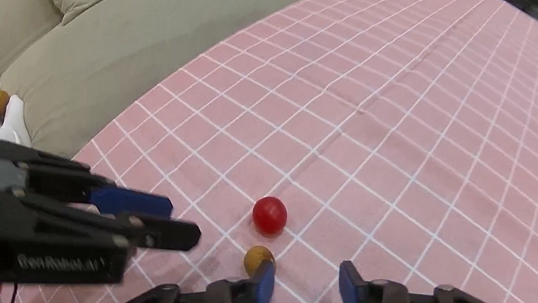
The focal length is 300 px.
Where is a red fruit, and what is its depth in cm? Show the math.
Location: (270, 216)
Opposite edges: (260, 198), (279, 235)
Size in the image = √((279 - 260)² + (235 - 198)²) = 42 px
Physical size ≈ 3.2 cm
Depth = focal length × physical size / size in the image = 300 × 3.2 / 42 = 22.9 cm
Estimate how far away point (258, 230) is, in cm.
24.0
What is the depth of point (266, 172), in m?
0.27
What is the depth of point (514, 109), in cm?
32.0
